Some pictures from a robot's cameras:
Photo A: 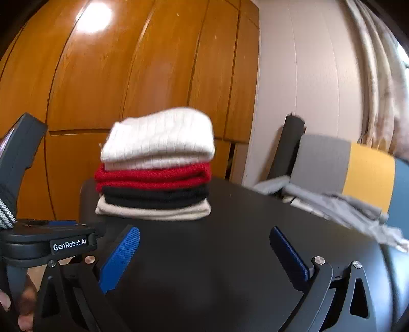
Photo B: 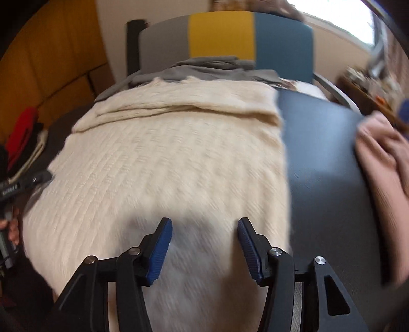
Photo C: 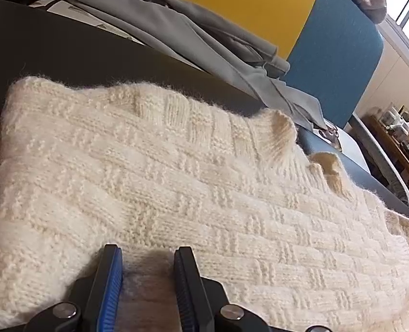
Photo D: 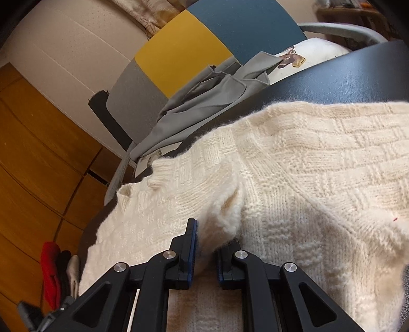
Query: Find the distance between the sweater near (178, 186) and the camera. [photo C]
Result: 16.2 cm
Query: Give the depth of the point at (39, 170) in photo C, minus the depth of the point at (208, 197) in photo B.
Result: -4.2 cm
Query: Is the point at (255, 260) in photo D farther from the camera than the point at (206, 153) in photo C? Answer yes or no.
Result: No
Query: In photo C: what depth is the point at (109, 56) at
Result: 26.3 cm
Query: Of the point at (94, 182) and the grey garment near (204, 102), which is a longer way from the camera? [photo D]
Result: The point at (94, 182)
